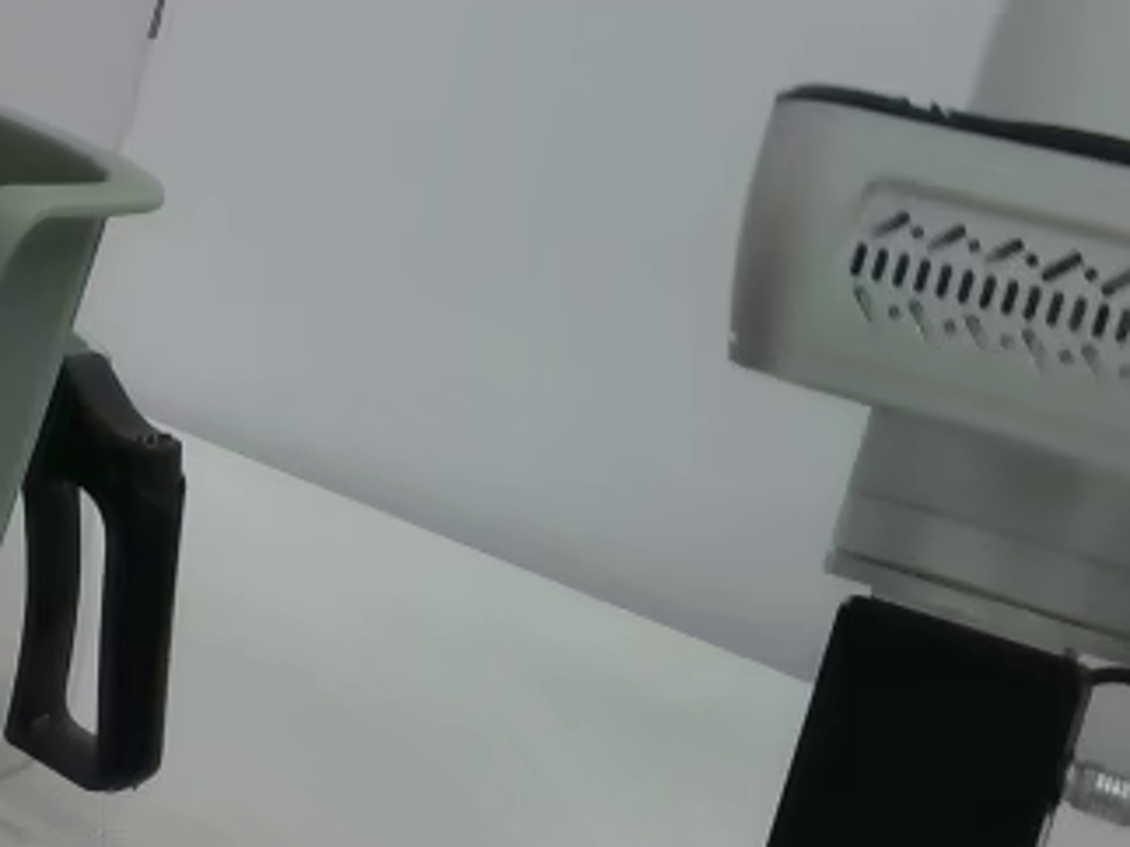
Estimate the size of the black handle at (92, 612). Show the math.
Actual span ≈ 10.5 cm
Opposite edges: (78, 785), (113, 373)
Span in pixels = √((113 - 78)² + (785 - 373)²) = 413 px
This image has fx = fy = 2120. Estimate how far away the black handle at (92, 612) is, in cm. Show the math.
Distance = focal length × actual span / span in pixels = 2120 × 10.5 / 413 = 53.9 cm
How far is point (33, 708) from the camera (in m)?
0.55
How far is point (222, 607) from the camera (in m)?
0.76
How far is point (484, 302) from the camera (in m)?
0.94
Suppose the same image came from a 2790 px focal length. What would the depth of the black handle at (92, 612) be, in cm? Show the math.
Distance = focal length × actual span / span in pixels = 2790 × 10.5 / 413 = 70.9 cm
